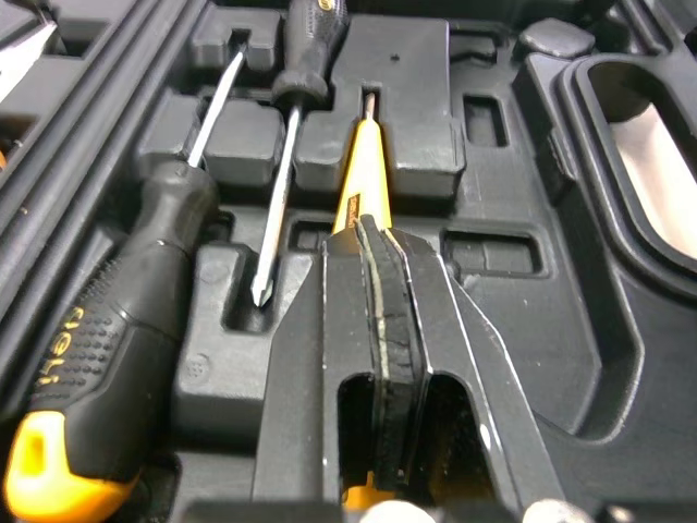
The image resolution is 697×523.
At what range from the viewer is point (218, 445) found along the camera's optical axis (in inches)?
3.66

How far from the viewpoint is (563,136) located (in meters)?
0.13

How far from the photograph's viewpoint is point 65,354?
90mm

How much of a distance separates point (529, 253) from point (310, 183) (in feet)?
0.22

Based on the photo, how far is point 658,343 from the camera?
0.332 ft

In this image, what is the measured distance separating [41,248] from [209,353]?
0.05 meters

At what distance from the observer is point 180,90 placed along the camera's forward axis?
15.5 cm

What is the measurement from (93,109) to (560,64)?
161mm

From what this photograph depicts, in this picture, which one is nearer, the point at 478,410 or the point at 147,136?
the point at 478,410

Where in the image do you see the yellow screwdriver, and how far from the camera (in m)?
(359, 165), 0.122 m

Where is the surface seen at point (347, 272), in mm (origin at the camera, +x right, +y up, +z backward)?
(0, -2, -69)

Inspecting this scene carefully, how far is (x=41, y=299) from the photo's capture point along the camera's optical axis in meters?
0.10

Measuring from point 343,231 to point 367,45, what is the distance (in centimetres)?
9.8

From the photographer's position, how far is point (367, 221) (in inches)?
3.61

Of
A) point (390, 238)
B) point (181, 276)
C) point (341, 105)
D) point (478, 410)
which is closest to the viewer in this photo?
point (478, 410)

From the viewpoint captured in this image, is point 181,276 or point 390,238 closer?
point 390,238

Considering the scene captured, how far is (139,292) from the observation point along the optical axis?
10.1 cm

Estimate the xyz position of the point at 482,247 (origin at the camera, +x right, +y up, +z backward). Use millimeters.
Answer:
(39, 4, -125)
